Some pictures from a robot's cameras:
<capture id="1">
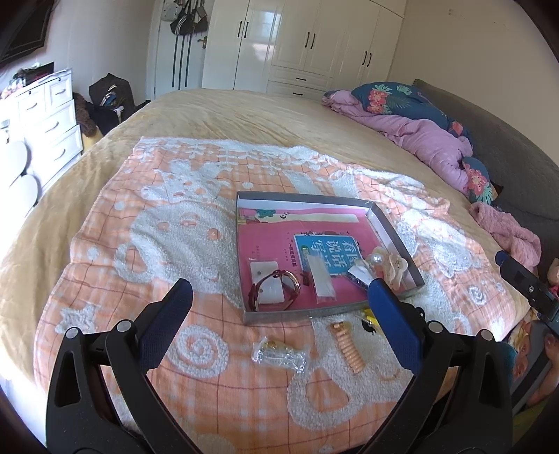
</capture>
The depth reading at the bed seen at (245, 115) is 0.88 metres.
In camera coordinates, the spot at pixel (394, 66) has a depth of 2.04 metres.
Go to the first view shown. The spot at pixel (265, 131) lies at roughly 0.76 metres from the camera.
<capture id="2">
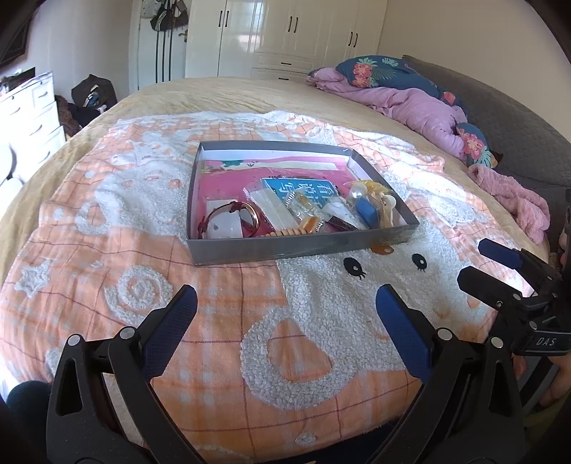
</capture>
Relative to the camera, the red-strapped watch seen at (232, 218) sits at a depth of 0.25 metres.
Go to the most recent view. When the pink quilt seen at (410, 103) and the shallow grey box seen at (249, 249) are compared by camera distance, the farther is the pink quilt.
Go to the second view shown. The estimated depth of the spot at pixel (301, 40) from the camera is 1.88 metres.
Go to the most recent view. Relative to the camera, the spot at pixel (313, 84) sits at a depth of 1.47 metres.
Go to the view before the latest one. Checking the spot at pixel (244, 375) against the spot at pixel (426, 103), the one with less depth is the spot at pixel (244, 375).
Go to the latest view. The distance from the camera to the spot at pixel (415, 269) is 0.26 metres.
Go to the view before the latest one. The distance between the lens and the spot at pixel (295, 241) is 0.36 metres.
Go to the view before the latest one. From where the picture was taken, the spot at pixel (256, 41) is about 1.80 metres away.
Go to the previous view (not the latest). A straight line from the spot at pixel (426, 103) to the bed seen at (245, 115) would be 1.21 metres long.
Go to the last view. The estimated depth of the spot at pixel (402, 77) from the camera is 0.97 metres.
